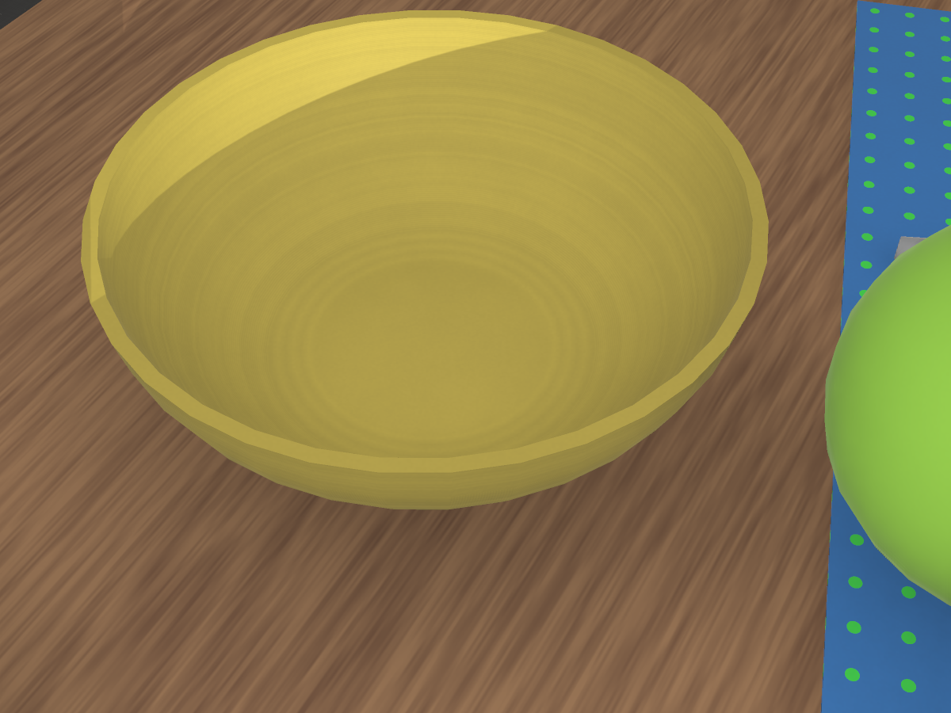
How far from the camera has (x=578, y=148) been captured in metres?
0.293

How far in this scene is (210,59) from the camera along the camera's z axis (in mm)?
354

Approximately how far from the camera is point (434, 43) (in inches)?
11.53

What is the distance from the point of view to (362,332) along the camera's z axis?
0.919ft

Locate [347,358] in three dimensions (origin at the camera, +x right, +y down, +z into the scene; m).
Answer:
(-0.028, 0.000, 0.275)

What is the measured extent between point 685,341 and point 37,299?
0.484 feet

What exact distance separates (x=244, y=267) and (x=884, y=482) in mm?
145

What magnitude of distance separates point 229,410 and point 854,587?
12.5 cm

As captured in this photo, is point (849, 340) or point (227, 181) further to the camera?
point (227, 181)

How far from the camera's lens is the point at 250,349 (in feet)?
0.893

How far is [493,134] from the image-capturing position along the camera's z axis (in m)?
0.300

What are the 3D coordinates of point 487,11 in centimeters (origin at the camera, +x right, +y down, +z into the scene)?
(0.4, -10.0, 37.0)

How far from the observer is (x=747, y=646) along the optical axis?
233mm

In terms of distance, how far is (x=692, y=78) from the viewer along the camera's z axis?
348mm

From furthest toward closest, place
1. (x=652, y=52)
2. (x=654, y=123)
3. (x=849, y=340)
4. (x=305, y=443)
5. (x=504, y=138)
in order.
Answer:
(x=652, y=52)
(x=504, y=138)
(x=654, y=123)
(x=305, y=443)
(x=849, y=340)

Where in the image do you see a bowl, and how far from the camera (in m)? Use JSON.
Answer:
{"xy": [425, 255], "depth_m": 0.296}

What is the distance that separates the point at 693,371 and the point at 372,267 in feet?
0.326

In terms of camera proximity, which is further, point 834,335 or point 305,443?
point 834,335
